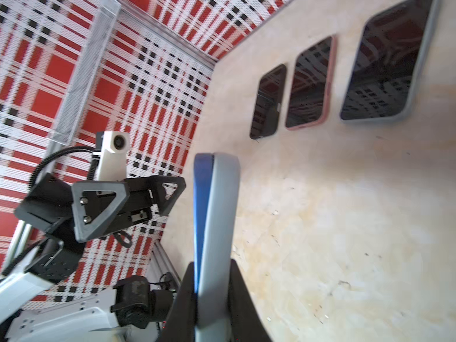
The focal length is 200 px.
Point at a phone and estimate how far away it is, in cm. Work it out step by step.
Pixel: (397, 32)
Edges: (359, 46), (422, 64)
Span in pixels = sqrt((422 - 359)^2 + (64 - 46)^2) = 66 px
Physical span: about 8.2 cm
Depth = focal length * physical span / span in pixels = 200 * 8.2 / 66 = 24.8 cm
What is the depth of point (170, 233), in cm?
68.1
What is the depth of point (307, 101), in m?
0.33
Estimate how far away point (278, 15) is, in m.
0.51
